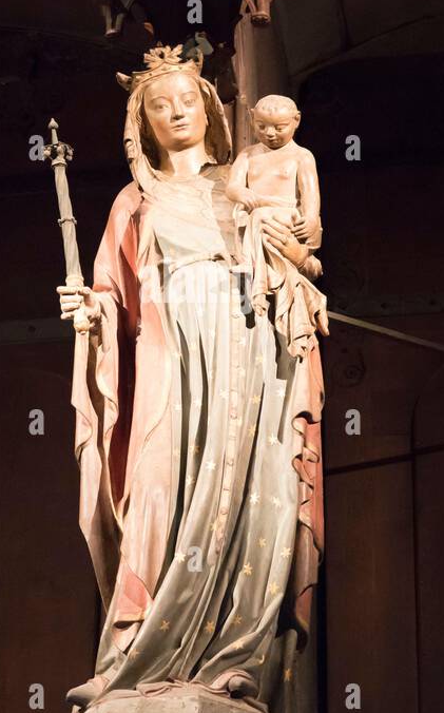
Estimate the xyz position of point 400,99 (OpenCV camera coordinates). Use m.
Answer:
(0.74, -1.06, 8.97)

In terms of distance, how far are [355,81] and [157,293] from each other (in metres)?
2.65

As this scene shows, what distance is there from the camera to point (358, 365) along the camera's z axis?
27.9 feet

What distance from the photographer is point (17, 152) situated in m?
9.12

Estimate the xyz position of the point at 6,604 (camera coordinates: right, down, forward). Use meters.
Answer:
(-0.82, 0.94, 8.24)

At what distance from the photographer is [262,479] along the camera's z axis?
20.7ft

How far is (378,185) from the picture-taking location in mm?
8869

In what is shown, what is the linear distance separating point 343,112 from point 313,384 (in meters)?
2.64

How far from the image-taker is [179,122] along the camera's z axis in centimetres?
701

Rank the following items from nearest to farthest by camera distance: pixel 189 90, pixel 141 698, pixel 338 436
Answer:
pixel 141 698, pixel 189 90, pixel 338 436

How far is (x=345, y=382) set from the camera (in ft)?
27.9

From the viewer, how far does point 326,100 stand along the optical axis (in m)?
8.99

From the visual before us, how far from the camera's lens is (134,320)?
6.82 meters

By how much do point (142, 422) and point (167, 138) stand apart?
3.62 feet

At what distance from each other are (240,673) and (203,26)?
257cm

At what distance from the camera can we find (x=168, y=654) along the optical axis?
596cm

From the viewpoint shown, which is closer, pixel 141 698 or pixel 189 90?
pixel 141 698

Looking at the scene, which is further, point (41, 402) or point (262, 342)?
point (41, 402)

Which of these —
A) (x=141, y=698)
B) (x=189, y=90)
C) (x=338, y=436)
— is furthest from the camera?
(x=338, y=436)

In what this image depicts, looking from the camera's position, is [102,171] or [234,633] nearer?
[234,633]

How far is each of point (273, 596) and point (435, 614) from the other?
200cm

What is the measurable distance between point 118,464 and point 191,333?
451mm

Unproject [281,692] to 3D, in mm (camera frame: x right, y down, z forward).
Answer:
(167, 949, 6156)
